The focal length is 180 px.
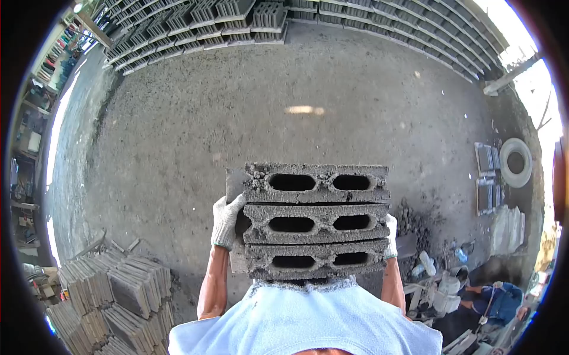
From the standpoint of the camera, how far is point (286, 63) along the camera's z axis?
1419mm

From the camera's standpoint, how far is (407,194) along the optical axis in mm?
1315

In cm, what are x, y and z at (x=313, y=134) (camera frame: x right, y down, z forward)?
(19.1, -35.0, 136.0)

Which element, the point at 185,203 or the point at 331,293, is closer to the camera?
the point at 331,293

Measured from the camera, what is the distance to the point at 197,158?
4.413ft

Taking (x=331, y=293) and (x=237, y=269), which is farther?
(x=237, y=269)

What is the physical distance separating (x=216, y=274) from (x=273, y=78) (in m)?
1.534

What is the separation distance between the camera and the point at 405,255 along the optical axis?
1258 mm

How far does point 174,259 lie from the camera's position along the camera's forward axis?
1234 millimetres

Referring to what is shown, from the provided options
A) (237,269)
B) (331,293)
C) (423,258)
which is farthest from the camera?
(423,258)

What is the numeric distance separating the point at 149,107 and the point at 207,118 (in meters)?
0.805

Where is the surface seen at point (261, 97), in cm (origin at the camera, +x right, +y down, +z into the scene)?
(-22.3, -69.1, 139.6)

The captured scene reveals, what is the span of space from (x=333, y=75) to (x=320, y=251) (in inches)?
62.51

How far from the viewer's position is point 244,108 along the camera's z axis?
4.566ft

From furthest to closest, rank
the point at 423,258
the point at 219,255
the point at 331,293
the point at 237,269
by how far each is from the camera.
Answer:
the point at 423,258 → the point at 237,269 → the point at 219,255 → the point at 331,293

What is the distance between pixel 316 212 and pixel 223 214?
0.231m

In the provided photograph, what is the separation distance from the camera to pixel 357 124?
138.0 cm

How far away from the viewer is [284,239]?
1.042 ft

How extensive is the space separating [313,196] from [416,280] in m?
1.725

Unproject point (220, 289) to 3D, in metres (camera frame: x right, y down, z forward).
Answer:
(-0.159, 0.259, 0.353)

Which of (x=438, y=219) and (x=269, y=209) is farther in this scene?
(x=438, y=219)

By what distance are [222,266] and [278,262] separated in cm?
14.0

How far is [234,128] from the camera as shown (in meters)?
1.387
